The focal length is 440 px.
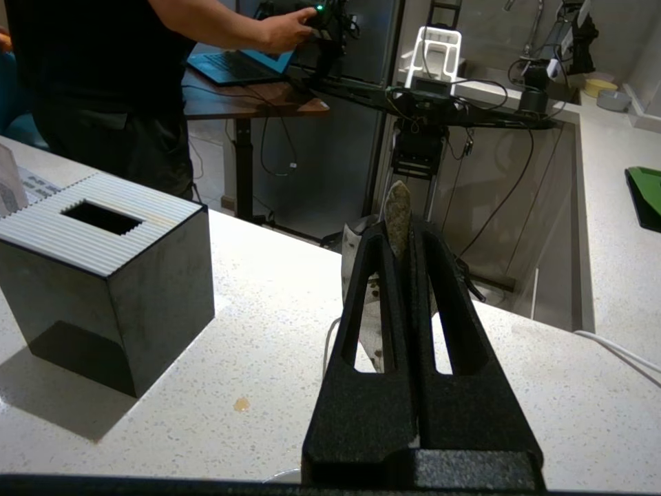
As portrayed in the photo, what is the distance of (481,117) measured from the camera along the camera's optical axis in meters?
1.261

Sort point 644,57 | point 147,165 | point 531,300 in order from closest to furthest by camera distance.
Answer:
point 147,165 < point 531,300 < point 644,57

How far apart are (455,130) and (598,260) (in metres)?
0.878

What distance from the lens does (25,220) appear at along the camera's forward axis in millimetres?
408

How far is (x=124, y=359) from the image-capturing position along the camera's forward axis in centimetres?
41.1

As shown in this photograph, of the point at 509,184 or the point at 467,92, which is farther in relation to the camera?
the point at 509,184

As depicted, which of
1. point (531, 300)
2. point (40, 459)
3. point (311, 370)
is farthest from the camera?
point (531, 300)

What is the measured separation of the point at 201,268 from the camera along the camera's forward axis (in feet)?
1.574

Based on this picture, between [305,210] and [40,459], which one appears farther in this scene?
[305,210]

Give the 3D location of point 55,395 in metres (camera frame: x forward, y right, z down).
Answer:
(0.441, -0.262, 0.141)

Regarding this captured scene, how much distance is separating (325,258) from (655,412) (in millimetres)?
445

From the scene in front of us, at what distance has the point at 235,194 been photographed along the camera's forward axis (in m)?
1.674

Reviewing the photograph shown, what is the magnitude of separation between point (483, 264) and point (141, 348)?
1502mm

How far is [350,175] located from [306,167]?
0.619ft

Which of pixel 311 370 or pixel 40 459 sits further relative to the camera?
pixel 311 370

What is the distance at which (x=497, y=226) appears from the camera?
5.255ft

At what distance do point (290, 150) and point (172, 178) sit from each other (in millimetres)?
776

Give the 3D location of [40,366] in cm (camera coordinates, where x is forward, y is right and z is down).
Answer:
(46.7, -29.1, 11.9)

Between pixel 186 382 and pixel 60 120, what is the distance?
771 millimetres

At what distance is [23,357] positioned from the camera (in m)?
0.473

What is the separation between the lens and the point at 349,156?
66.46 inches

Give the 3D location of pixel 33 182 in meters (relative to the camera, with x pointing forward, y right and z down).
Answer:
(0.742, -0.473, -0.105)

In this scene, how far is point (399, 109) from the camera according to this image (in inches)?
50.44
